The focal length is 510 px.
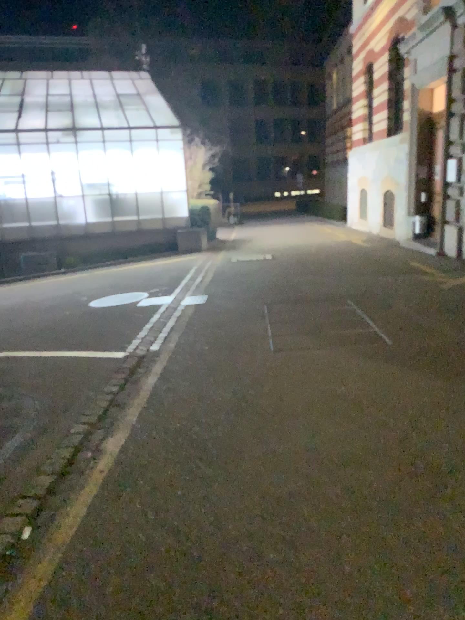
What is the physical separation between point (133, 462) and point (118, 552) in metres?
0.80

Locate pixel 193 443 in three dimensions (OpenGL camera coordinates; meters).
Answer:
(-0.24, -0.88, -3.22)

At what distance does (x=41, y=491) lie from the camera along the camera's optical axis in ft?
9.14

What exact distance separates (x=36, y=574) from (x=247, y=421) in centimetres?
166

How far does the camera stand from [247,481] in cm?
272

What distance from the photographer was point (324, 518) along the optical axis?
93.0 inches

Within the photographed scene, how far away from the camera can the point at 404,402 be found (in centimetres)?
356

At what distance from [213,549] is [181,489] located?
20.7 inches

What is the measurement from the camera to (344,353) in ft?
15.4

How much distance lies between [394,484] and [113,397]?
2355 millimetres

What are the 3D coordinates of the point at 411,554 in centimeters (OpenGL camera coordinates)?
(74, -103, -209)

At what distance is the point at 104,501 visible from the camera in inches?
105

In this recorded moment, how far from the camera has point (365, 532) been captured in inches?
88.1

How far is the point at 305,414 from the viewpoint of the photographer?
351 cm

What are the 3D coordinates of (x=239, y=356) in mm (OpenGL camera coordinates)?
(80, -507, -4898)

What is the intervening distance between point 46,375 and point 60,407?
797mm

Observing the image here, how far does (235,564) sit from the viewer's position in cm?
212
